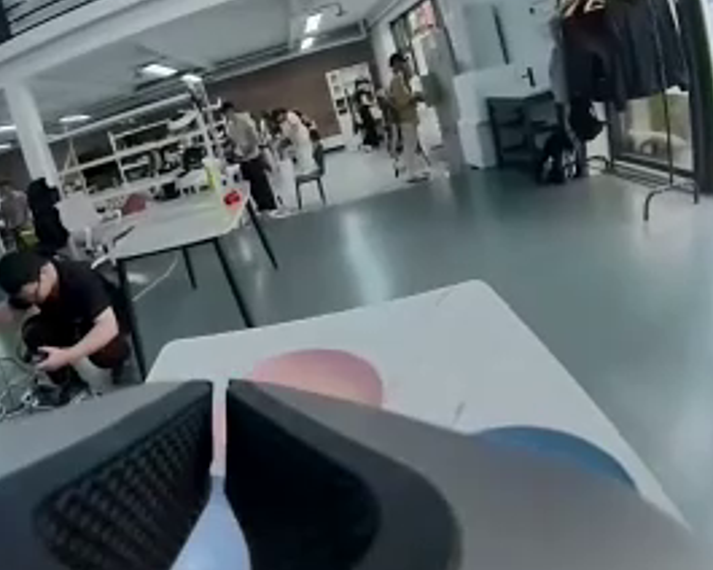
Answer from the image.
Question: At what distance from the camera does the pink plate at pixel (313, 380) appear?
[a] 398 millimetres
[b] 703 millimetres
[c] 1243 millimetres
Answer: b

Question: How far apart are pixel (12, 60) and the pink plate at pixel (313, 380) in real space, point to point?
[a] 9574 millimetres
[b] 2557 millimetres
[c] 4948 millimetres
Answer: c

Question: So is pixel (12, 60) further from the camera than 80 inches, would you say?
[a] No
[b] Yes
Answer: b

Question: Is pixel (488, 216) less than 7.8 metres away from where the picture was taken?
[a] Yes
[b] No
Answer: a

